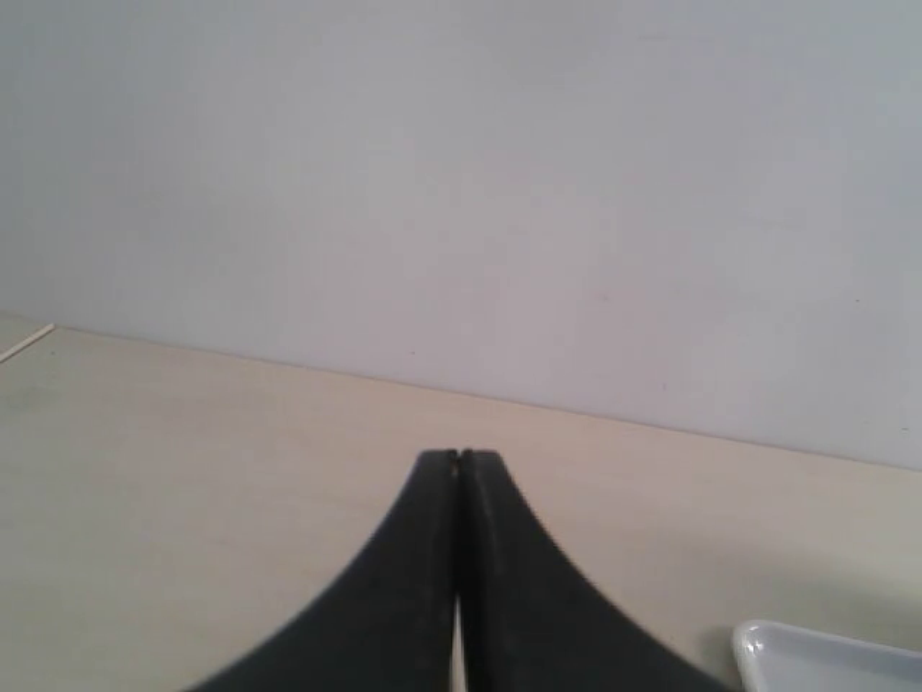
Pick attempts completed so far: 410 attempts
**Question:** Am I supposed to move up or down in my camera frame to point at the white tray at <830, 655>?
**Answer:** down

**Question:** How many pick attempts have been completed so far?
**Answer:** 410 attempts have been completed so far.

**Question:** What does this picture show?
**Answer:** It shows a pale, mostly empty surface against a plain light wall, with dark gripper fingers at the bottom and part of a white tray in the lower right corner.

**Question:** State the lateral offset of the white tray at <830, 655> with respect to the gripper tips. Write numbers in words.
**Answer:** twenty-three centimetres right

